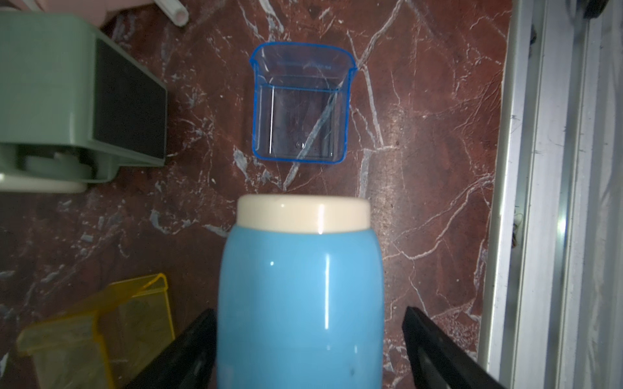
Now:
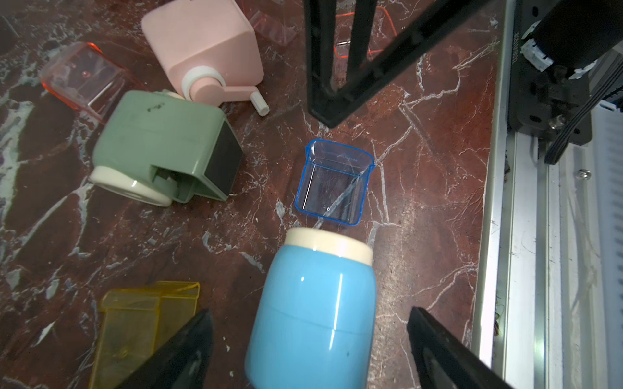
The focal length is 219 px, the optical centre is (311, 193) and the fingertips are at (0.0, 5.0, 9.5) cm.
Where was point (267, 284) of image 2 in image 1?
[220, 295]
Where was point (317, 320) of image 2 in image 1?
[302, 341]
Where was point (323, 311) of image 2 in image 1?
[308, 324]
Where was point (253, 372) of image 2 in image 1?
out of view
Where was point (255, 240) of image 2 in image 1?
[218, 207]
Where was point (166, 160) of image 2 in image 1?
[22, 131]
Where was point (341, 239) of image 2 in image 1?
[320, 204]
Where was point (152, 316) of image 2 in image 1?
[94, 345]
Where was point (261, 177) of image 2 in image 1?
[203, 122]
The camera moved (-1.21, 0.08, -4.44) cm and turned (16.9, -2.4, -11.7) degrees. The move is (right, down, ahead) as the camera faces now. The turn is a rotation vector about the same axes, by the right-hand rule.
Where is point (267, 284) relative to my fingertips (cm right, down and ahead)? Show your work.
Match in image 1: (220, 295)
Lens distortion: small
Without the rotation = (220, 295) rotated by (-16.9, 2.4, 11.7) degrees = (185, 359)
Parallax in x = 185 - 267 = -82 px
Pixels from centre = 185 - 311 = -126 px
Depth = (focal length * move right - pixels from centre * move ahead) / parallax = (219 * (-1.21) - (-126) * (-4.44)) / (-82) = (-264.99 - 559.44) / (-82) = -824.43 / (-82) = 10.1 cm
Right of the camera ≈ -2.0 cm
Down from the camera ≈ 3.9 cm
From the fingertips = (right, down, depth) - fingertips = (-2.0, 3.9, 10.1) - (0.0, 5.0, 9.5) = (-2.0, -1.1, 0.6) cm
Would closing now pinch that exact spot? maybe
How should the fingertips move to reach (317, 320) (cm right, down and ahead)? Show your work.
Match in image 1: (302, 341)
Lens distortion: small
Without the rotation = (302, 341) rotated by (-16.9, 2.4, 11.7) degrees = (263, 455)
Parallax in y = 455 - 320 = 135 px
Pixels from centre = 455 - 193 = 262 px
Depth = (focal length * move down - pixels from centre * move ahead) / parallax = (219 * 0.08 - 262 * (-4.44)) / 135 = (17.52 - (-1163.28)) / 135 = 1180.8 / 135 = 8.7 cm
Right of the camera ≈ 0.3 cm
Down from the camera ≈ 4.8 cm
From the fingertips = (right, down, depth) - fingertips = (0.3, 4.8, 8.7) - (0.0, 5.0, 9.5) = (0.3, -0.2, -0.8) cm
Would closing now pinch that exact spot? yes
